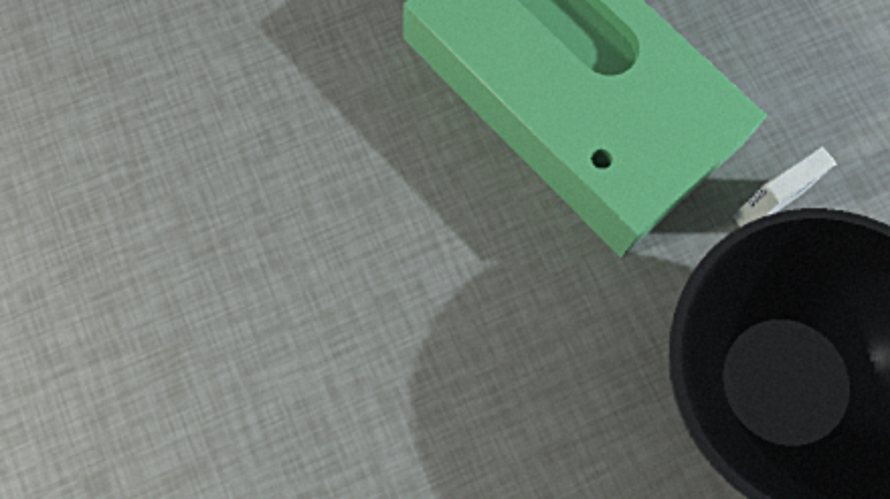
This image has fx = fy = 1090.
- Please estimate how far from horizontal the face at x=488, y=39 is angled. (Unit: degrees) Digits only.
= 0
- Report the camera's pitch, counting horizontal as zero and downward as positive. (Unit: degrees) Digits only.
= 75
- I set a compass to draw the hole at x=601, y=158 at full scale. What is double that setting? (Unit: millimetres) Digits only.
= 10
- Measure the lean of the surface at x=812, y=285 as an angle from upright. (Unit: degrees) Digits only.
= 38
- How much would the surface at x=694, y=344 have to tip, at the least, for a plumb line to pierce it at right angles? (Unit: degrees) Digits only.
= 58
